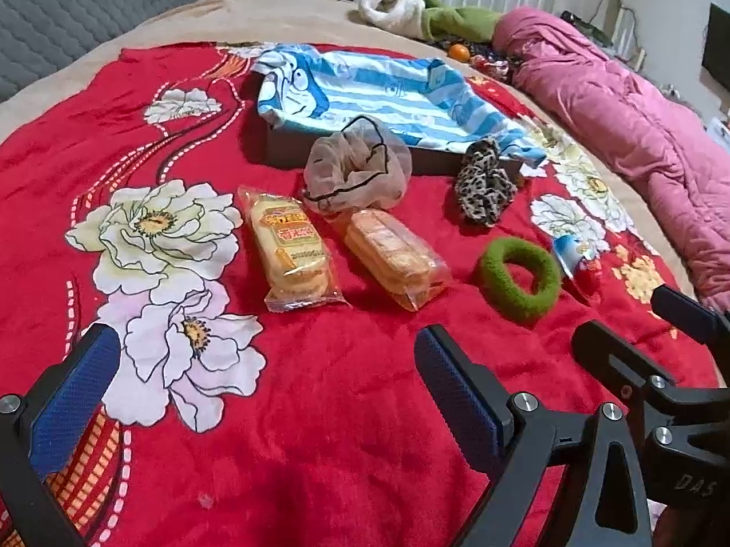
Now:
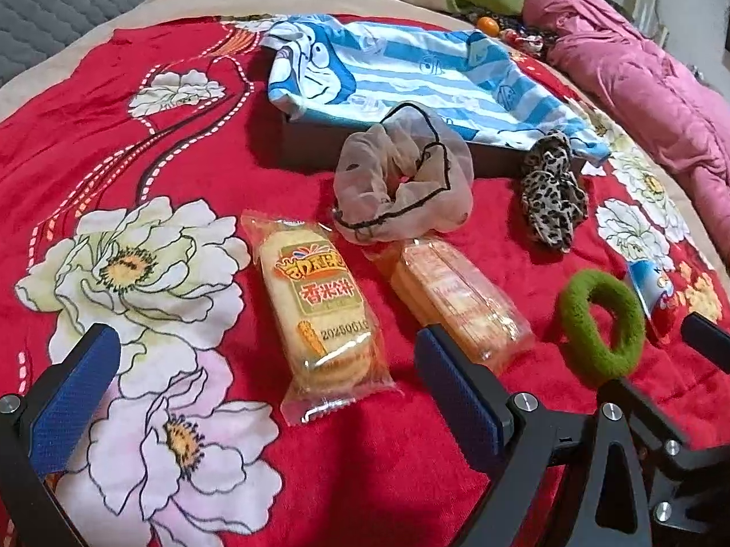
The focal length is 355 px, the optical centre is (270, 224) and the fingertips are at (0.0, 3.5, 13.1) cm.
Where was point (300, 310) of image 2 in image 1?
[277, 243]
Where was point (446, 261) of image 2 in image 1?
[383, 223]
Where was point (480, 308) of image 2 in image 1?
[405, 248]
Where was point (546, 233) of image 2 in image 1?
[471, 211]
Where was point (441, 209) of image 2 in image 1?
[382, 189]
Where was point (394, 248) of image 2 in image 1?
[346, 214]
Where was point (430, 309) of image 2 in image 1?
[369, 250]
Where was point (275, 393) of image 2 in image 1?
[259, 302]
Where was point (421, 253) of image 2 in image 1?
[365, 217]
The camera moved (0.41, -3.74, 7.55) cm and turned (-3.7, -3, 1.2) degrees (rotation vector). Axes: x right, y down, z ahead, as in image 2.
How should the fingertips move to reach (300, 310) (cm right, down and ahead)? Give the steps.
Match in image 1: (277, 243)
Lens distortion: small
Corrected for the turn = (277, 243) rotated by (3.7, 3, -1.2) degrees = (296, 220)
Shift in y = 220 - 310 = -90 px
Pixels from centre = 220 - 224 = -4 px
Depth = (focal length · move down - pixels from centre · move ahead) / shift = (355 · (-3.74) - (-4) · 7.55) / (-90) = (-1327.7 - (-30.2)) / (-90) = -1297.5 / (-90) = 14.4 cm
Right of the camera = (x - centre x) · depth / focal length = (300 - 270) · 14.4 / 355 = 1.2 cm
Down from the camera = (y - centre y) · depth / focal length = (310 - 224) · 14.4 / 355 = 3.5 cm
Offset = (right, down, depth) - fingertips = (1.2, 3.5, 14.4) - (0.0, 3.5, 13.1) = (1.2, 0.0, 1.3) cm
Between the fingers? maybe
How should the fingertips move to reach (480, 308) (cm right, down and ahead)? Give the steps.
Match in image 1: (405, 248)
Lens distortion: too large to triangulate
Depth by eye ≈ 13.6 cm
Right of the camera ≈ 9.4 cm
Down from the camera ≈ 3.7 cm
Offset = (right, down, depth) - fingertips = (9.4, 3.7, 13.6) - (0.0, 3.5, 13.1) = (9.4, 0.2, 0.5) cm
Between the fingers? no
